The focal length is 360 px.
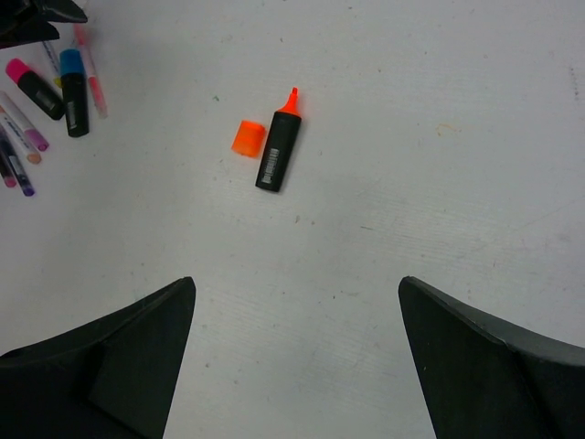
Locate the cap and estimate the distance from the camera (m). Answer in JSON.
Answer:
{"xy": [248, 137], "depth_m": 0.344}

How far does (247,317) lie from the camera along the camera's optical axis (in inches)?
13.05

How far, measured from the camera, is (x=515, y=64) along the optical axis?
0.30m

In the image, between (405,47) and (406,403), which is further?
(405,47)

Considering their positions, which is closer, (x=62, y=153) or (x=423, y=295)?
(x=423, y=295)

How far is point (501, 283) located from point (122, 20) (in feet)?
1.61

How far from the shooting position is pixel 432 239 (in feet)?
0.98

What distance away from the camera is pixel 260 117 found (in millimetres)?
356

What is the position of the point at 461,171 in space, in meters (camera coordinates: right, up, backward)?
(0.135, 0.045, -0.300)

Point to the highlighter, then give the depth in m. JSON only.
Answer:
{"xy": [279, 153], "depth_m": 0.331}

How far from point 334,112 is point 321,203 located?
8.7 centimetres

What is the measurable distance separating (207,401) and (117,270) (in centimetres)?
16.5

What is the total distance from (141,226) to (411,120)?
0.944 ft

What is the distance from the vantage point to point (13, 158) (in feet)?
1.42

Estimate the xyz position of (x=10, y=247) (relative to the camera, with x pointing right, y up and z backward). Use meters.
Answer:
(-0.344, -0.026, -0.422)

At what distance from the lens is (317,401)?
305mm

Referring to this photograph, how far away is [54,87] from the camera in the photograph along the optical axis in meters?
0.44

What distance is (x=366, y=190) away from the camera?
318 millimetres

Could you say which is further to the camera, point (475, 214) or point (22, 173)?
point (22, 173)
